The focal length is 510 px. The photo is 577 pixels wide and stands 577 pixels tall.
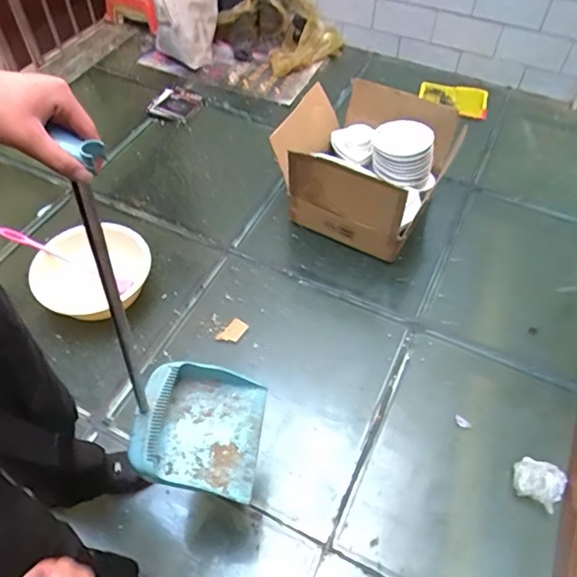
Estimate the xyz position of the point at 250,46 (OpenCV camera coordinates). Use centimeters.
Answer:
(-18.4, -118.2, 249.7)

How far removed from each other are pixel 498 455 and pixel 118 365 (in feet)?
3.464

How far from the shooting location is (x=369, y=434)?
135.5 cm

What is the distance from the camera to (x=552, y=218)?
6.076ft

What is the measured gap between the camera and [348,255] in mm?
1739

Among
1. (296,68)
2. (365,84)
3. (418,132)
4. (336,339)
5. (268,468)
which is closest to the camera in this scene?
(268,468)

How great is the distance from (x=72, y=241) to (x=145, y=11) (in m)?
1.597

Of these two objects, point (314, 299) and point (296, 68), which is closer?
point (314, 299)

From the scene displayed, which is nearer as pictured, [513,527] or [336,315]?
[513,527]

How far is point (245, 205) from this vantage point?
1.883m

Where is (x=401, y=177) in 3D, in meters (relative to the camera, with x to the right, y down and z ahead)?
(0.379, -0.373, 1.712)

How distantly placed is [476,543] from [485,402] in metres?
0.375

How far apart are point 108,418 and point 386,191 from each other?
39.46 inches

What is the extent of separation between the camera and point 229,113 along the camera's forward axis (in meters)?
2.223

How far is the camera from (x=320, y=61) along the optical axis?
2435mm

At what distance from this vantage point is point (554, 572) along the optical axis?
118.1 cm

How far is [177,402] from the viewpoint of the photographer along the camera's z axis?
105.4 centimetres

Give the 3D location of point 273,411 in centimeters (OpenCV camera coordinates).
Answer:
(-4.1, 33.3, 138.5)

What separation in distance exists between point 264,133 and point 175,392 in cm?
130.2

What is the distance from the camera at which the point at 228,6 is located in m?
2.435

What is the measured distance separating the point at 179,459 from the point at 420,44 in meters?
2.286

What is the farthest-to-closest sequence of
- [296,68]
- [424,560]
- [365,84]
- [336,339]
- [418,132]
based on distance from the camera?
[296,68], [365,84], [418,132], [336,339], [424,560]

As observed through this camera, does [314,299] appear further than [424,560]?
Yes
